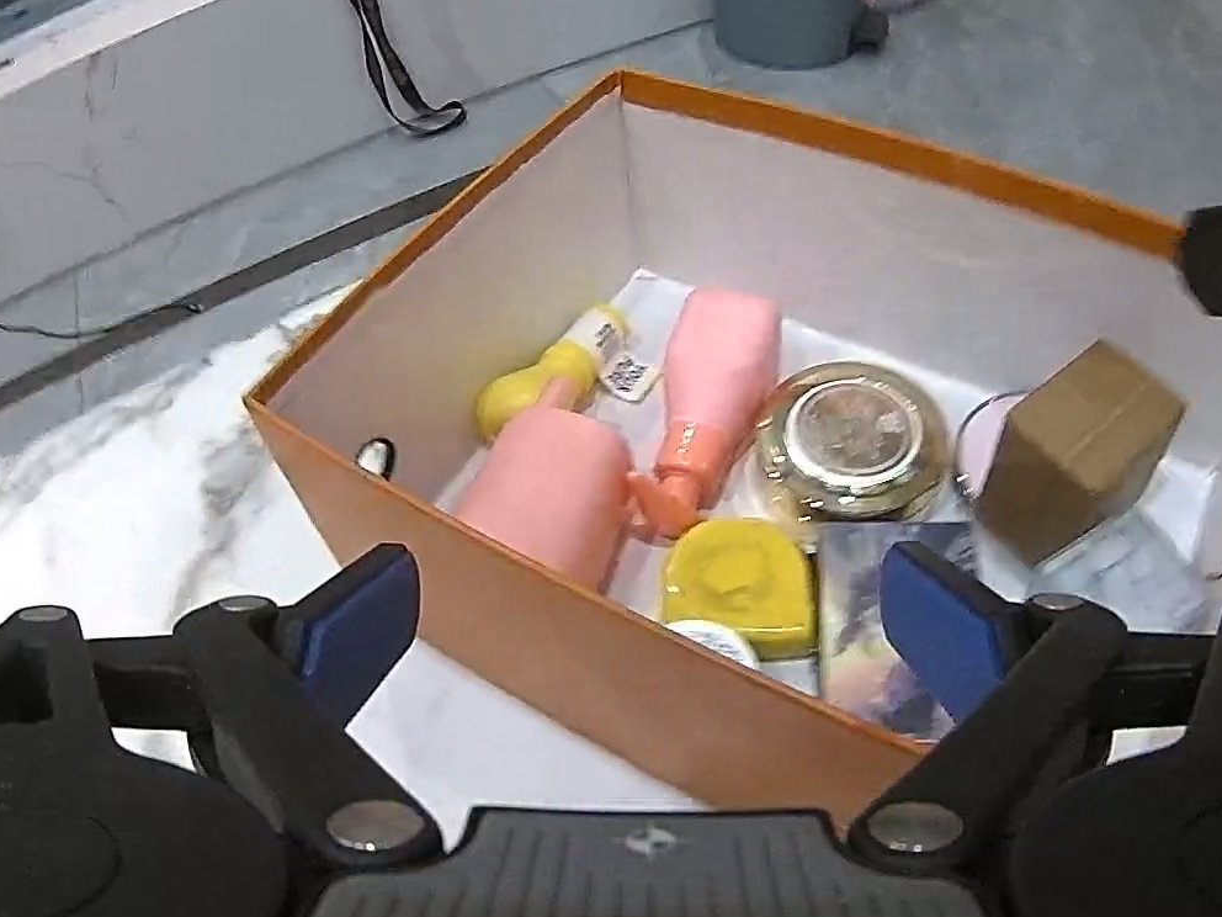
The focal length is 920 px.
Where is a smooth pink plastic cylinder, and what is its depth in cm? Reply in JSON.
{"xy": [541, 491], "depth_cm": 30.1}
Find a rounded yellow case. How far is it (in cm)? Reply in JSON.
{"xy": [740, 583], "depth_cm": 30.9}
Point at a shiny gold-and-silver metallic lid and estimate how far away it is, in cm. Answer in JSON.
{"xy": [849, 433], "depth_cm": 34.0}
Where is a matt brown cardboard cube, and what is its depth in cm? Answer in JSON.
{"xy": [1077, 466], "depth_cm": 26.8}
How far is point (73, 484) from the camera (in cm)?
38.2
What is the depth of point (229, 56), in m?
1.142
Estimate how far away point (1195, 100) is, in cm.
128.8
